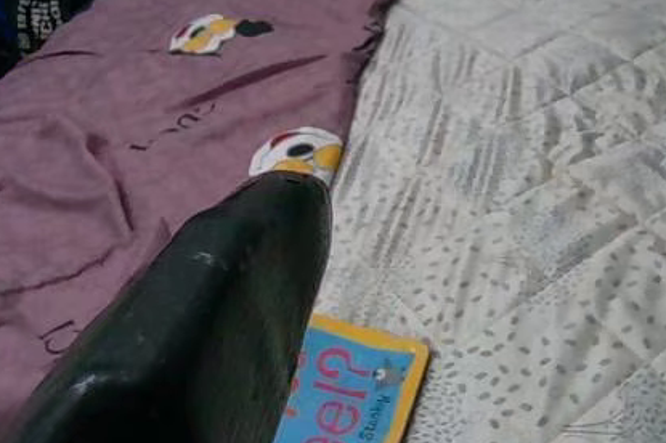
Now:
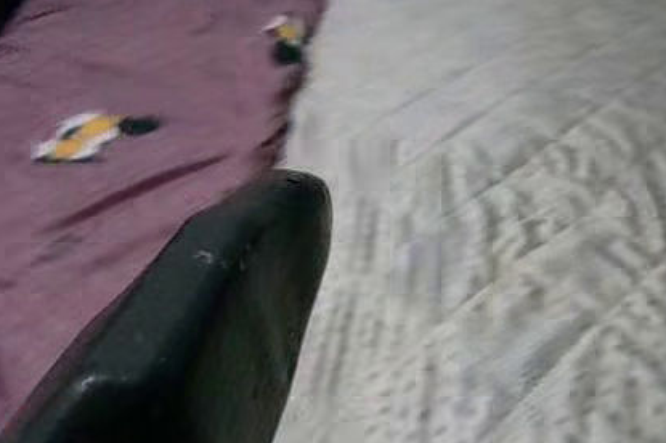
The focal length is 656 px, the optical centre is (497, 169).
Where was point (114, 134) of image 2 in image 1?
[232, 34]
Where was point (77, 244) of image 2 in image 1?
[197, 121]
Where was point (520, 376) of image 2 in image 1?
[554, 262]
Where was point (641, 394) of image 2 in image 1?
[663, 289]
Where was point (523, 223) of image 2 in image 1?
[583, 134]
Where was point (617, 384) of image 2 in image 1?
[641, 279]
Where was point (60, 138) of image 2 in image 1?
[188, 36]
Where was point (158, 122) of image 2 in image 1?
[269, 26]
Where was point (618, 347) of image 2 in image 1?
[650, 248]
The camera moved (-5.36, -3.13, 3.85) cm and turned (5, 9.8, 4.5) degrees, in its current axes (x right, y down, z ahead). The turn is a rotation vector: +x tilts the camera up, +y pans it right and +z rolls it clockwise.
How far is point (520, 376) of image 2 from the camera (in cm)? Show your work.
In image 1: (554, 262)
Lens distortion: small
Corrected for the turn = (554, 262) rotated by (-5, -9.8, -4.5) degrees = (451, 321)
Shift in x = 451 − 520 = -69 px
Pixels from centre = 451 − 497 = -46 px
Depth = (focal length × move right − pixels from centre × move ahead) ÷ shift = (656 × (-5.36) − (-46) × 3.85) ÷ (-69) = (-3516.16 − (-177.1)) ÷ (-69) = -3339.06 ÷ (-69) = 48.4 cm
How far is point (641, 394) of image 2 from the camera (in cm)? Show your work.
In image 1: (663, 289)
Lens distortion: small
Corrected for the turn = (663, 289) rotated by (-5, -9.8, -4.5) degrees = (560, 336)
Shift in x = 560 − 641 = -81 px
Pixels from centre = 560 − 497 = 63 px
Depth = (focal length × move right − pixels from centre × move ahead) ÷ shift = (656 × (-5.36) − 63 × 3.85) ÷ (-81) = (-3516.16 − 242.55) ÷ (-81) = -3758.71 ÷ (-81) = 46.4 cm
